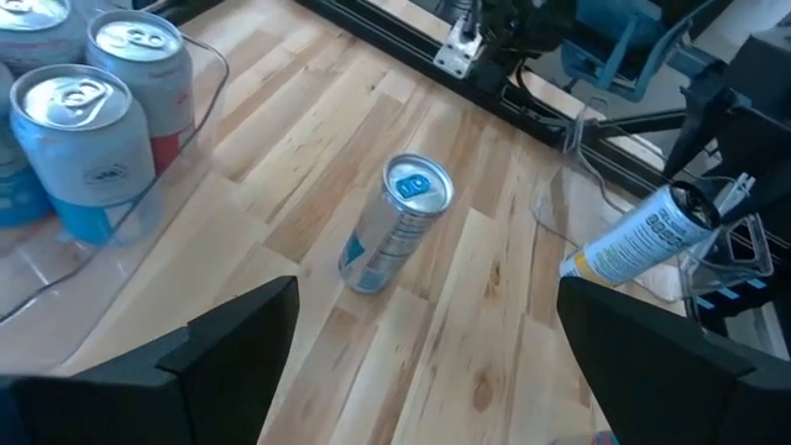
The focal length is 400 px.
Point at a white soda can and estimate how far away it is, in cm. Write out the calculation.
Pixel: (674, 220)
Edge pixels: (622, 219), (656, 265)
Span in the image = sqrt((656 - 622)**2 + (265 - 219)**2) = 57 px
True span ~ 5.3 cm
Distance from the camera = focal length * true span / span in the image = 400 * 5.3 / 57 = 37.2 cm
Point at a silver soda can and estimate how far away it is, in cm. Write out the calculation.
Pixel: (78, 118)
Edge pixels: (37, 172), (144, 115)
Span in the image = sqrt((144 - 37)**2 + (172 - 115)**2) = 121 px
True span ~ 6.9 cm
Distance from the camera = focal length * true span / span in the image = 400 * 6.9 / 121 = 22.8 cm
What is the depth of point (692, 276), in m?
0.551
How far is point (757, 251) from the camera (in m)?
0.470
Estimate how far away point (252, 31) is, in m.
0.514
